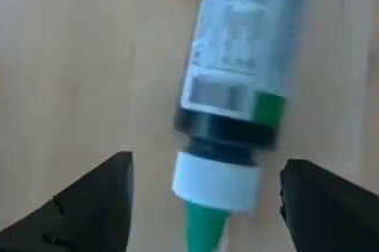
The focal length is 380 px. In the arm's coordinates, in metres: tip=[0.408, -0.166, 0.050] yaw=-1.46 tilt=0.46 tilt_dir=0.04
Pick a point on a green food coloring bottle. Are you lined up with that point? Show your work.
Green food coloring bottle: at (245, 54)
Spot straight below the gripper: (206, 169)
Gap right in the picture: about 0.012 m
Gap up in the picture: about 0.037 m
Picture right, in the arm's axes = (cos(yaw), sin(yaw)) = (cos(-1.46), sin(-1.46)) = (0.111, -0.994)
Picture up, in the arm's axes = (-sin(yaw), cos(yaw)) = (0.994, 0.111)
Move = gap right * picture right + gap up * picture up = 0.012 * (0.111, -0.994) + 0.037 * (0.994, 0.111) = (0.038, -0.008) m
New position = tip + move = (0.408, -0.166) + (0.038, -0.008) = (0.446, -0.174) m
Length of the move = sqrt(0.038^2 + (-0.008)^2) = 0.039 m
Lined up (within 0.02 m)? 0.039 >= 0.02, so no
